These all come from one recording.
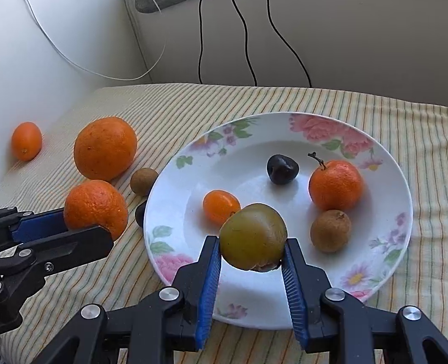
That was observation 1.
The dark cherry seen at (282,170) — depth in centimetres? 19
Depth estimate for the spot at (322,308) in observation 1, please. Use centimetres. 7
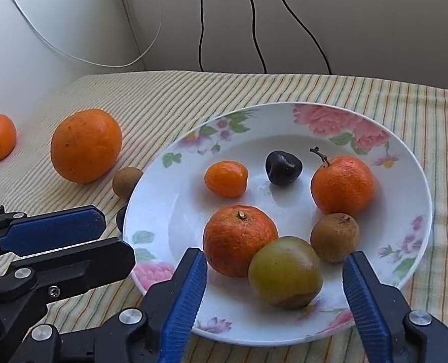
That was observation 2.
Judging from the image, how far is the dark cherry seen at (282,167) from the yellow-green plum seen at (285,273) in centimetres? 9
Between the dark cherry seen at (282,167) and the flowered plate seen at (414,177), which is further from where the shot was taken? dark cherry
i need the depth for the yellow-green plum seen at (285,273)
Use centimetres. 13
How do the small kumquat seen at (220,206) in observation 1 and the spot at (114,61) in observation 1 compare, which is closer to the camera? small kumquat seen at (220,206) in observation 1
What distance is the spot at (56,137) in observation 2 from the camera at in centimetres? 25
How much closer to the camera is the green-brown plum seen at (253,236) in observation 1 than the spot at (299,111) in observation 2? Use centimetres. 11
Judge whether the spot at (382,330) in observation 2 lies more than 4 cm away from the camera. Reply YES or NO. YES
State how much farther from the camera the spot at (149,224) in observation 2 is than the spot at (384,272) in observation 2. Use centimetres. 6
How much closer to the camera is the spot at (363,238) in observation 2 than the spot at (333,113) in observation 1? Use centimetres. 10
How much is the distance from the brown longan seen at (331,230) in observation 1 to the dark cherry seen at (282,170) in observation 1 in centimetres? 6
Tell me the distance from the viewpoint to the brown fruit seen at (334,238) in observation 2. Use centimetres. 14
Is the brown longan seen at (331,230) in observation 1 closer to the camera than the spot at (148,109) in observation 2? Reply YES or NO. YES
